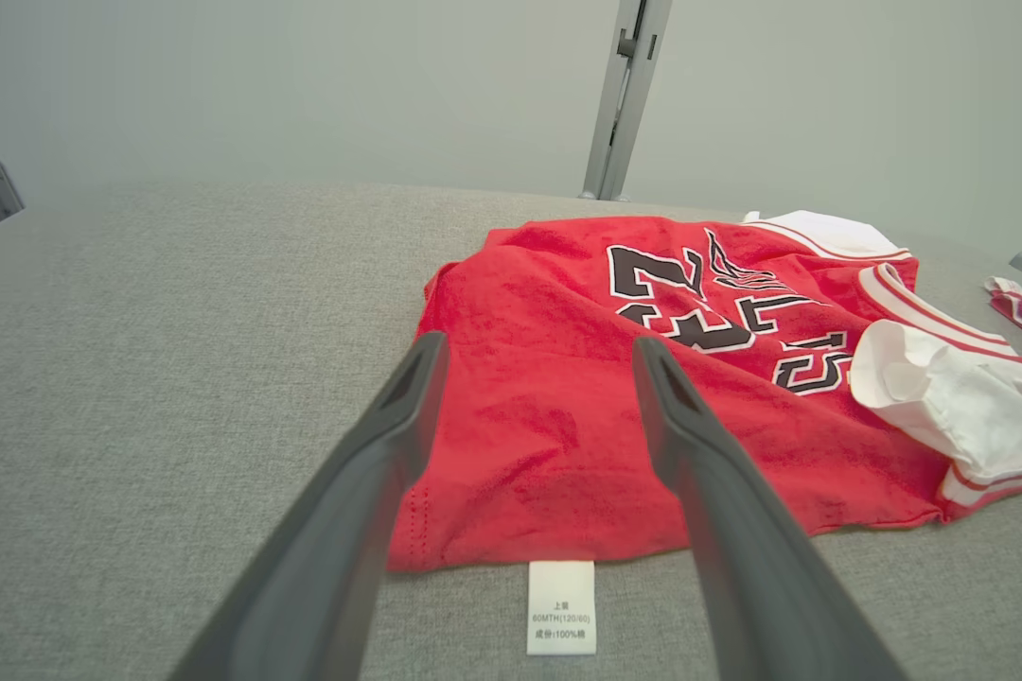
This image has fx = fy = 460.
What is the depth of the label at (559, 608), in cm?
17.6
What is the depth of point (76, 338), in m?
0.23
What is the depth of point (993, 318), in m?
0.39
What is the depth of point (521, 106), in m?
0.74
